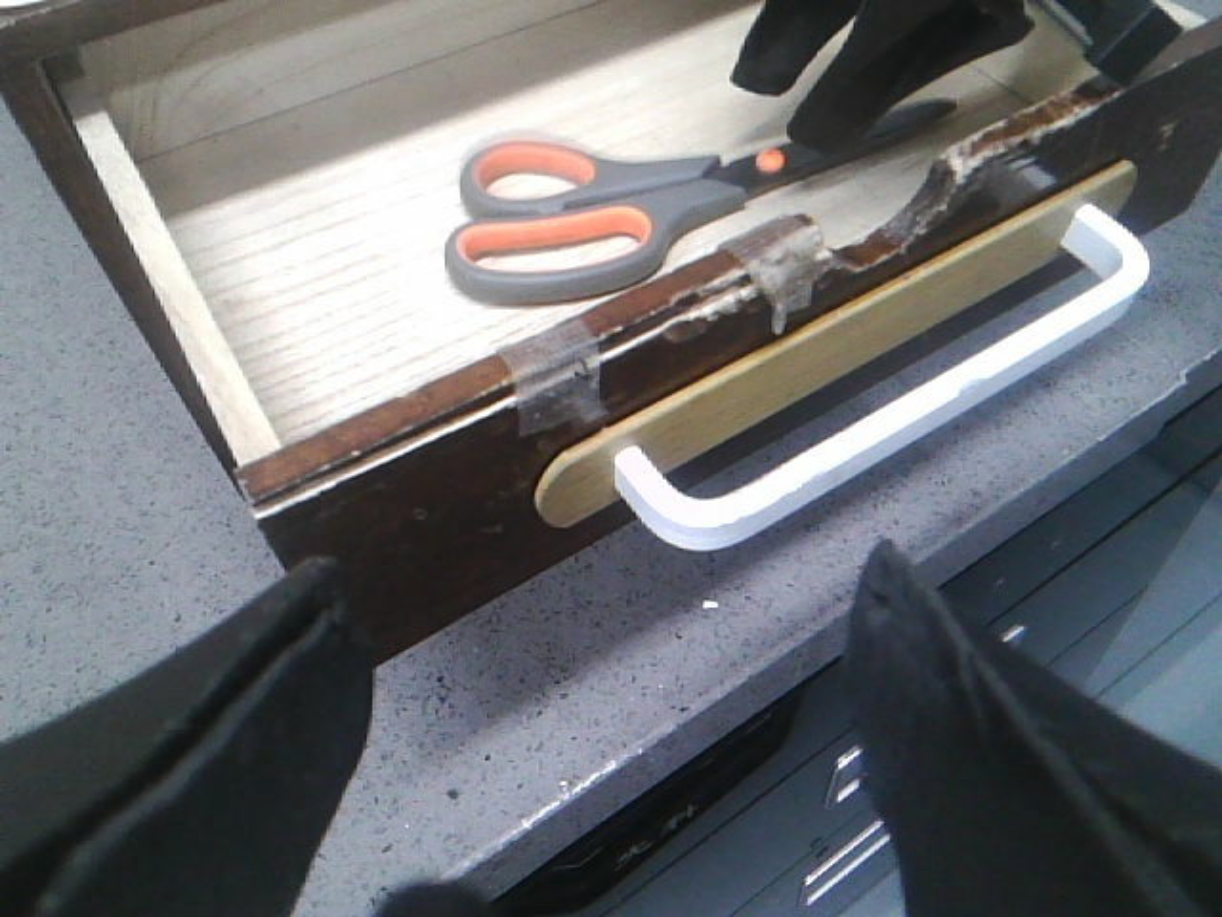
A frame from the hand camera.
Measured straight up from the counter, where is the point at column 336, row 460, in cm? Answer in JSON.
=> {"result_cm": 18.3}
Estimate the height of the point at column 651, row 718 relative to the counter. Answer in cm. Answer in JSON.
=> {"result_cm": 0.0}
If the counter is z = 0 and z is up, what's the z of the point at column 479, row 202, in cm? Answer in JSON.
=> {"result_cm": 12.8}
